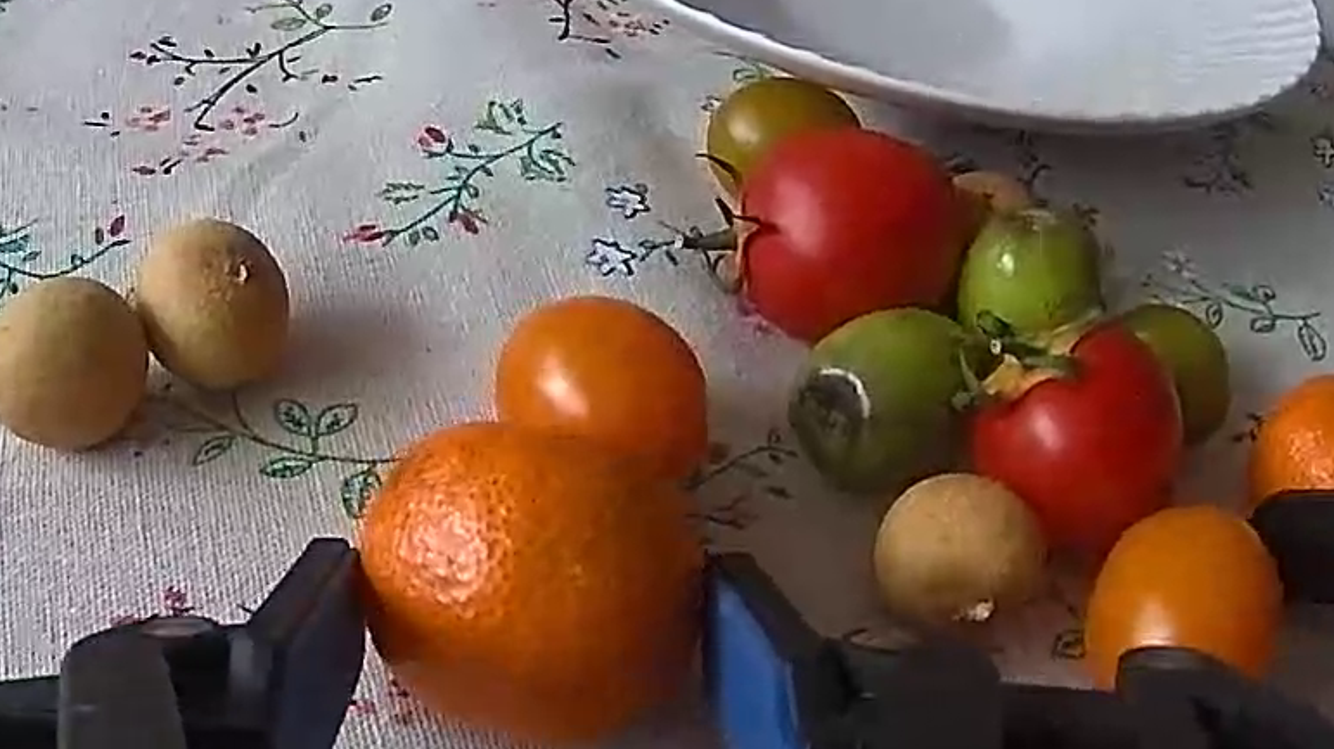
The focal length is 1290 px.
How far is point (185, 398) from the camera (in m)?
0.20
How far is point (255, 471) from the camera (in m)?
0.19
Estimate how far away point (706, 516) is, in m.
0.19
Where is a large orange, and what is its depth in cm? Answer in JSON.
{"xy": [535, 575], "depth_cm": 14.1}
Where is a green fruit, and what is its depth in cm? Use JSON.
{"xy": [881, 395], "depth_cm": 19.3}
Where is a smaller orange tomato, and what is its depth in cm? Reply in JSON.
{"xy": [602, 372], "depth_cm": 18.0}
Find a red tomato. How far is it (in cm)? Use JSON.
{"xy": [1092, 441], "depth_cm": 18.0}
